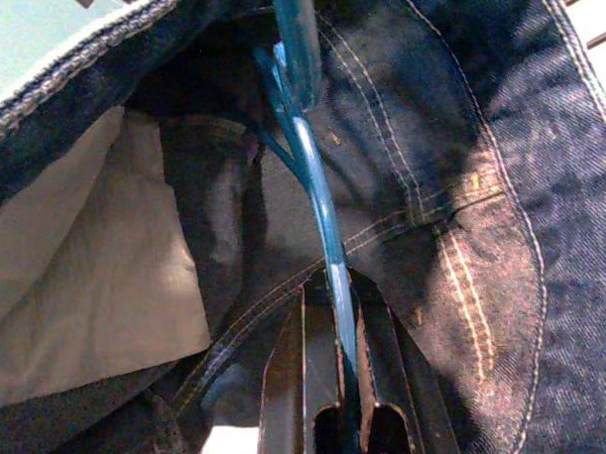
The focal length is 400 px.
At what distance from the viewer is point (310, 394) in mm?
67

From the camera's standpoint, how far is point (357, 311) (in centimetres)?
8.2

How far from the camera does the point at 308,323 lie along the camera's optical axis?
79mm

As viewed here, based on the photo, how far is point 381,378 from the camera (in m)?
0.069

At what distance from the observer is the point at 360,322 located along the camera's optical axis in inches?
3.12

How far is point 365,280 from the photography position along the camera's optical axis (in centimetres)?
9.0

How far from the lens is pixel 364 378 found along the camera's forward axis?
70 millimetres

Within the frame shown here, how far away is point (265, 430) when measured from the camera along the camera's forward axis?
0.215 feet

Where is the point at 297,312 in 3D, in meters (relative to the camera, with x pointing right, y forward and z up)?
(-0.001, 0.082, -0.018)

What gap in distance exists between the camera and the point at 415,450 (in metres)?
0.064

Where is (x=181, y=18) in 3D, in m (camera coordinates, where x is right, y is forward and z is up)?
(-0.026, 0.087, 0.045)

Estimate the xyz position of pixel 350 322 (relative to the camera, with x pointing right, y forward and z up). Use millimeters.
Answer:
(9, 79, -19)
